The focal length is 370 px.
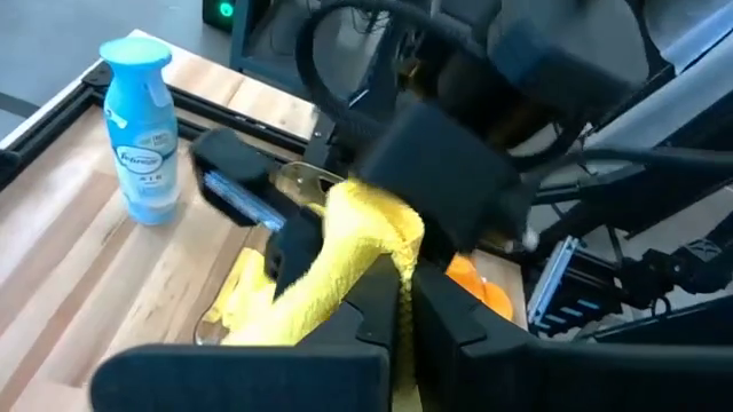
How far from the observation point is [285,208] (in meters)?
0.175

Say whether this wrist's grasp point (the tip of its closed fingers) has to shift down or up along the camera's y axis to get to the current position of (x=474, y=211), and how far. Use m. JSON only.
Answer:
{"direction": "up", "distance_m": 0.018}

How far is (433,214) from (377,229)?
24 mm

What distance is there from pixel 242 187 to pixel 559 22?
0.146 metres

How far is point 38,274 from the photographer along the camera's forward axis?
388 millimetres

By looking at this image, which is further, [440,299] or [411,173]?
[411,173]

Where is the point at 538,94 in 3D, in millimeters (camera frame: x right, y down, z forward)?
(66, -45, 144)

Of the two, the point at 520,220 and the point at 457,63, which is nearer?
the point at 520,220

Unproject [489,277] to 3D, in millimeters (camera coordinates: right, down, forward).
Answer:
(202, 115, 620)

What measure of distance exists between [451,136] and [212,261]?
0.416 m

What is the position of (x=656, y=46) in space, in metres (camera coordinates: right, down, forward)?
(2.155, -1.220, 2.748)

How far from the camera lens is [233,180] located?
169mm

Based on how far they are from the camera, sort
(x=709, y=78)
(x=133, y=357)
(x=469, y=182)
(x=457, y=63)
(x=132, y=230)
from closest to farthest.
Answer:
1. (x=133, y=357)
2. (x=469, y=182)
3. (x=457, y=63)
4. (x=132, y=230)
5. (x=709, y=78)

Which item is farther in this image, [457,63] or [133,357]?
[457,63]

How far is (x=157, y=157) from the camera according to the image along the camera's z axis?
0.368 m

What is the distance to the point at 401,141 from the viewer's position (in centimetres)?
12.6

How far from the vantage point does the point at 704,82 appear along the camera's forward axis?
7.064 ft

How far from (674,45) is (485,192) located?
3.473 metres

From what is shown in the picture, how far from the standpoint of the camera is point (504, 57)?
0.142 metres

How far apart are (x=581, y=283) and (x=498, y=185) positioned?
674 mm

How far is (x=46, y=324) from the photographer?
36.7 centimetres

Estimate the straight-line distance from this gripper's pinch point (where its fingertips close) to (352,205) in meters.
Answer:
0.029

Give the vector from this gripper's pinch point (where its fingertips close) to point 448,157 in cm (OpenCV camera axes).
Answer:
(1.7, -3.6, 1.5)

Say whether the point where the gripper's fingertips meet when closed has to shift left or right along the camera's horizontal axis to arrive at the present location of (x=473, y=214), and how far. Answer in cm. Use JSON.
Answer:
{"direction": "right", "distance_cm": 2.5}

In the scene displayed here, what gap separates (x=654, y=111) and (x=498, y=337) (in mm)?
3042

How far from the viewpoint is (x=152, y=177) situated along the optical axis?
1.287ft

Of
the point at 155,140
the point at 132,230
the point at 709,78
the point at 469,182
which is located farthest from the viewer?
the point at 709,78
